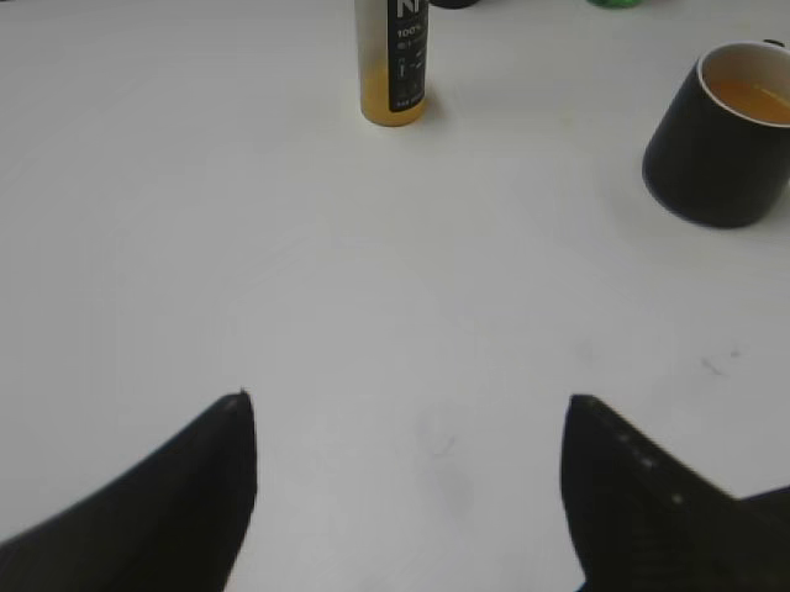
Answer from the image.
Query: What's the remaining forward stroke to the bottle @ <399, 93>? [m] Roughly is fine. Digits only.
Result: 0.33
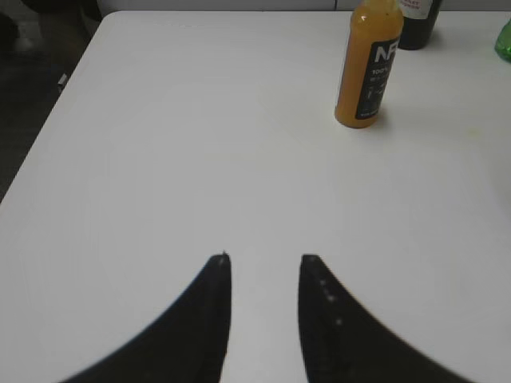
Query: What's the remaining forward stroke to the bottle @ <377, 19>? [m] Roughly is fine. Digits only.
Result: 0.26
